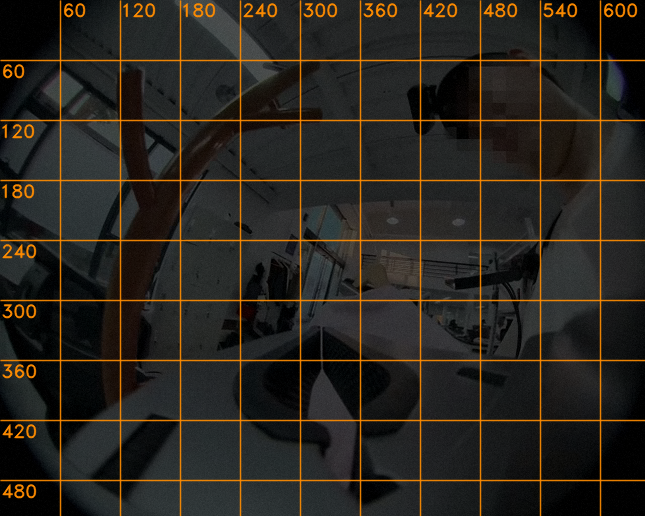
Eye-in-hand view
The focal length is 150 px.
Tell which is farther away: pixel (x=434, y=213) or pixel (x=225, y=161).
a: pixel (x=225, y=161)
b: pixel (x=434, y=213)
b
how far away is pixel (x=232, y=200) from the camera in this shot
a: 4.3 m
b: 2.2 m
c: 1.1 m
b
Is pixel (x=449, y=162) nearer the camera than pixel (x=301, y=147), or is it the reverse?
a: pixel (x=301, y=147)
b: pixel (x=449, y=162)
b
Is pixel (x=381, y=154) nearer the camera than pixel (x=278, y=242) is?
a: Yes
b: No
a
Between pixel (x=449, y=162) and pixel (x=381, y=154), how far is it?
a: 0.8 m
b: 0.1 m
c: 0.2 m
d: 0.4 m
a
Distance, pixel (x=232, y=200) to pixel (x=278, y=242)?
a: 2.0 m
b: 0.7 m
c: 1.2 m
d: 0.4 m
c
